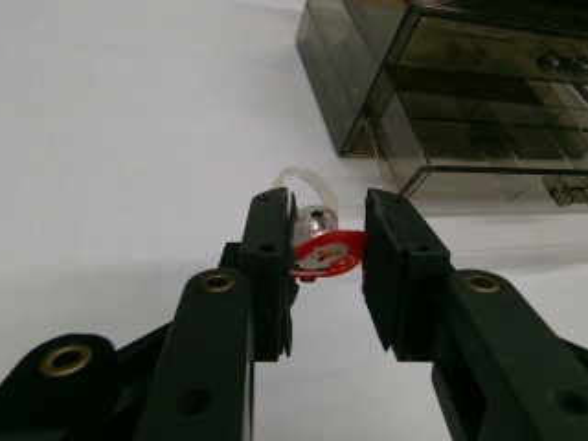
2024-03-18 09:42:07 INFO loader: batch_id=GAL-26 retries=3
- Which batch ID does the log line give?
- GAL-26
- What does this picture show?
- A black two-fingered gripper is around a small red item with a white design and a clear ring-shaped band, above a white surface with a smoky transparent drawer box nearby.
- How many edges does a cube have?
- 12 edges
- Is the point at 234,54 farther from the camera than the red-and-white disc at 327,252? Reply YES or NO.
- YES.
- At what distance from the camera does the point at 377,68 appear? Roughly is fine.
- 22 centimeters.
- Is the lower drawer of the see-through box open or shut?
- It is pulled open.
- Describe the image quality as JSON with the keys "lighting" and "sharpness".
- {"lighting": "dim and fairly even", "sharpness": "slightly soft"}
